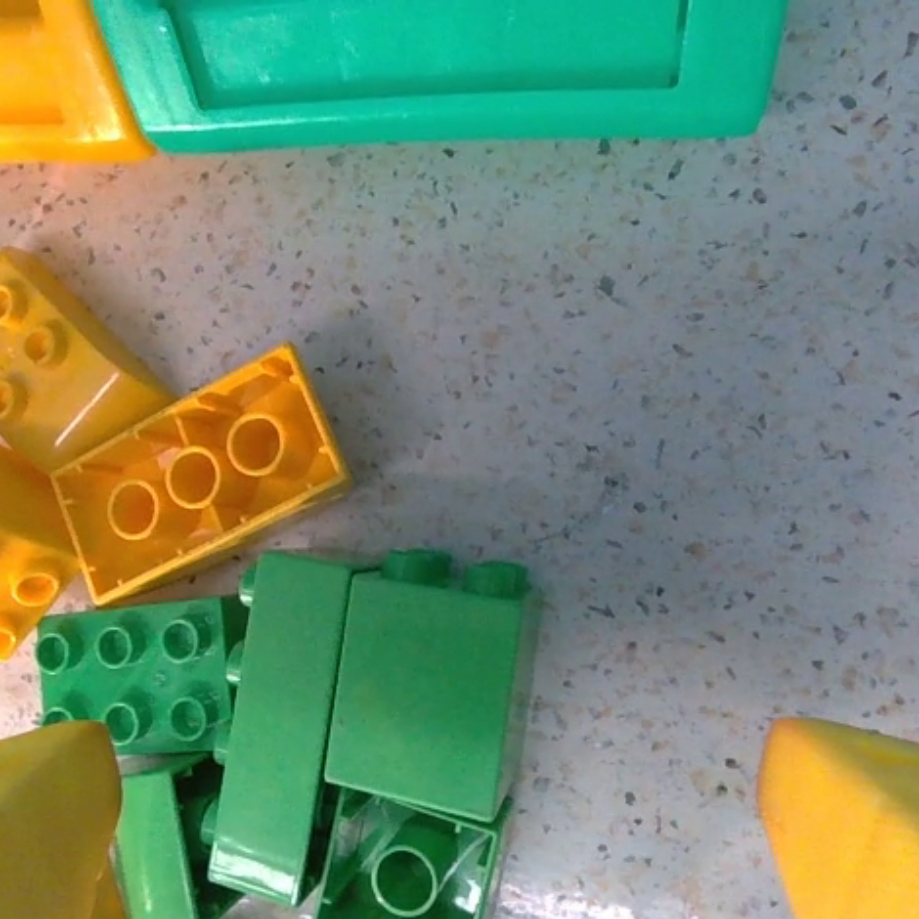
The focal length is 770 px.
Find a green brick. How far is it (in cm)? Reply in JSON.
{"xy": [411, 871], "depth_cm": 14.7}
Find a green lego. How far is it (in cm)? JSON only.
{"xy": [141, 669], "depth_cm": 16.5}
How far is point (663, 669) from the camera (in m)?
0.154
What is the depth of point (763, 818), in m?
0.094
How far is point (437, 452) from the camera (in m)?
0.170
